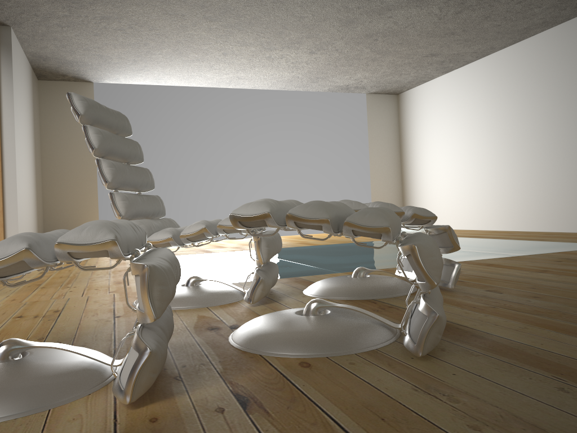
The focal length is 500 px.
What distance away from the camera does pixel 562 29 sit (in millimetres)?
5855

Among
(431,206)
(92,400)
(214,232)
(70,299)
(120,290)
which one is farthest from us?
(431,206)

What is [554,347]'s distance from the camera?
133 centimetres

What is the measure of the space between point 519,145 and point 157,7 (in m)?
4.75

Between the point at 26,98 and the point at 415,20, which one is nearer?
the point at 415,20

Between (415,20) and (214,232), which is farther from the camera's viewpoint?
(415,20)

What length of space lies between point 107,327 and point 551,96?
594 centimetres

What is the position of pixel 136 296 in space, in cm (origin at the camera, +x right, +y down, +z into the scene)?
(-78, 49, 255)

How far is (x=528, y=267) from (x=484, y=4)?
11.0 feet

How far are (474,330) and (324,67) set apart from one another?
6.12 meters

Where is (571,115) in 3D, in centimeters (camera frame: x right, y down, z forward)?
(327, -100, 578)

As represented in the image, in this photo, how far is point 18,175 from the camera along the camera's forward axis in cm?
528

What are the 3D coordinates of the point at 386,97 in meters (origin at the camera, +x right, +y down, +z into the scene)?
(1.79, -1.89, 9.10)

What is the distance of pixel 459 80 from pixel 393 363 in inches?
279

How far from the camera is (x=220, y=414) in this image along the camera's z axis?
3.25 ft

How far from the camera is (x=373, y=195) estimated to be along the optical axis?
8932mm

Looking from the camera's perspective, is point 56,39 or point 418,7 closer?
point 418,7

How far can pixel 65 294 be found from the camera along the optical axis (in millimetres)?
2768

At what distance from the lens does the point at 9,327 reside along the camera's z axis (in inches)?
76.2

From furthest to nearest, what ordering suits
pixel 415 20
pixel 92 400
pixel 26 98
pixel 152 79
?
pixel 152 79
pixel 26 98
pixel 415 20
pixel 92 400

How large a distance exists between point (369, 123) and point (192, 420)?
835 centimetres

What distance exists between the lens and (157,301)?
1055mm

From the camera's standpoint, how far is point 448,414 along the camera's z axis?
0.94 meters
